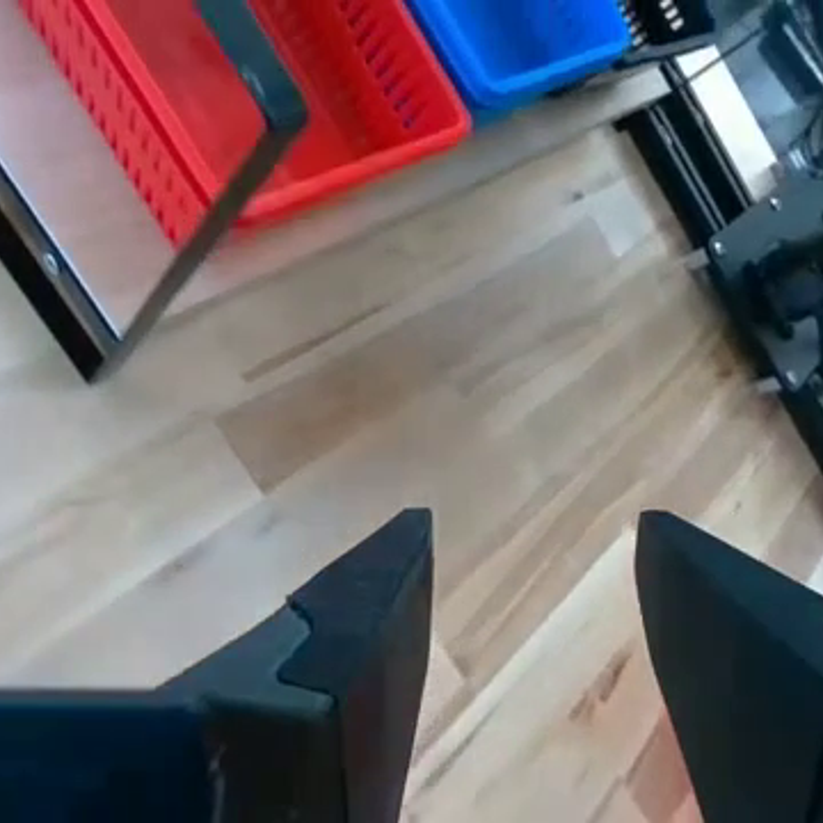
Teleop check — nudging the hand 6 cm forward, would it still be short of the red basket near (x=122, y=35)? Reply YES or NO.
YES

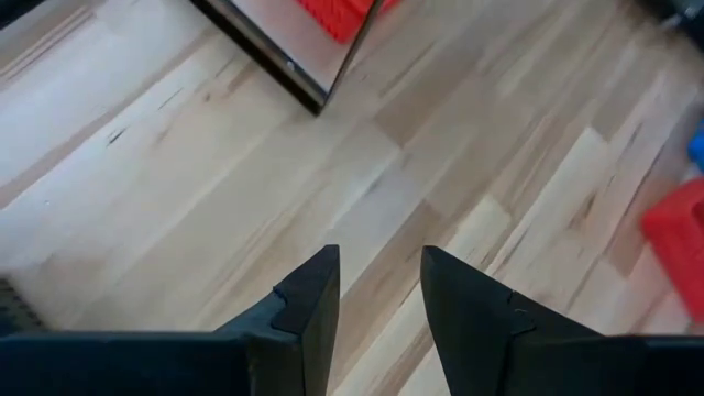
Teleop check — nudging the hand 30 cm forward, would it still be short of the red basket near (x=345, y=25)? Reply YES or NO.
NO

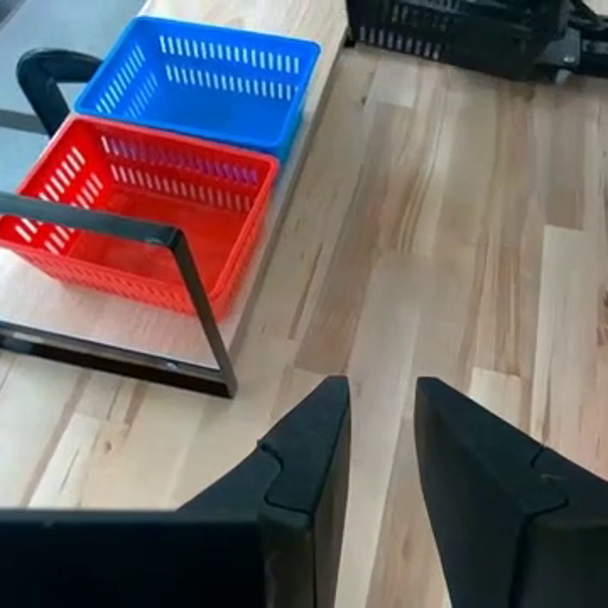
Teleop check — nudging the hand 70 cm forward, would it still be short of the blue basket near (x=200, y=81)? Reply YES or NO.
NO

